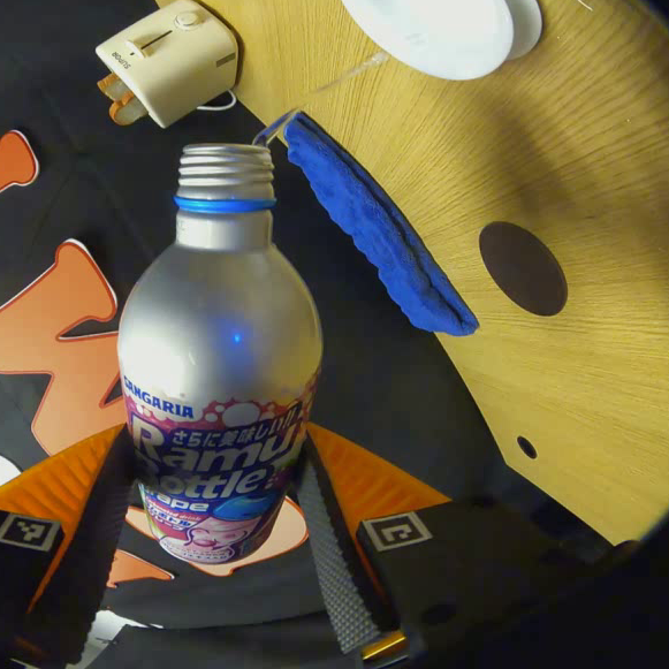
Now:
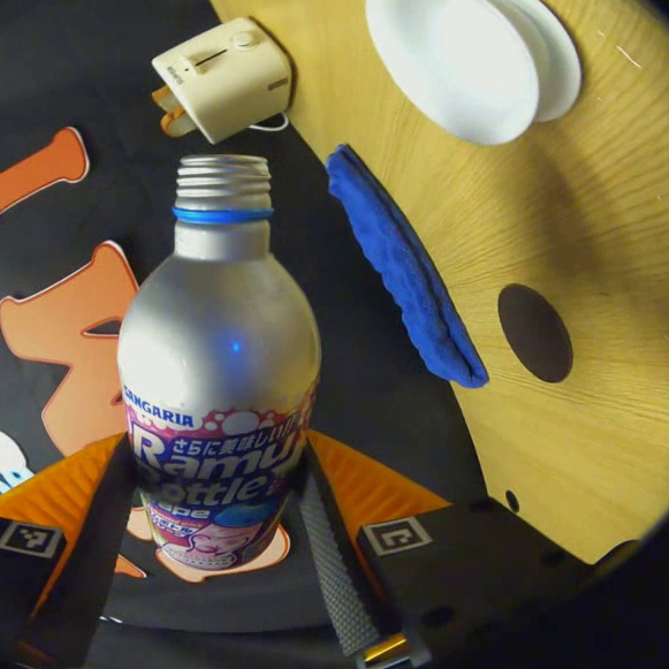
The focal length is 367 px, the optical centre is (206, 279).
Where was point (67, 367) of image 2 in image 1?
[48, 376]
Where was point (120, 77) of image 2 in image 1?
[58, 75]
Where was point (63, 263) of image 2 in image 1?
[26, 269]
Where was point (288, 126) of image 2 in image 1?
[236, 103]
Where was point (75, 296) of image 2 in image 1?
[43, 301]
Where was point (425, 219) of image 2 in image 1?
[392, 174]
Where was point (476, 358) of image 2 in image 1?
[462, 305]
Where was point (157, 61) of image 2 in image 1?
[100, 49]
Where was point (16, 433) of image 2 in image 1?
[9, 451]
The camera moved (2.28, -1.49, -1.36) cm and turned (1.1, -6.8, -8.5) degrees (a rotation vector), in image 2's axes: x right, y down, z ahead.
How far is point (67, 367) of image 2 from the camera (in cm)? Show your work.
Same point in image 1: (48, 376)
Lens distortion: too large to triangulate
Depth ≈ 55.3 cm
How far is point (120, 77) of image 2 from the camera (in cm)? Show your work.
Same point in image 1: (58, 75)
Lens distortion: too large to triangulate
Depth ≈ 61.7 cm
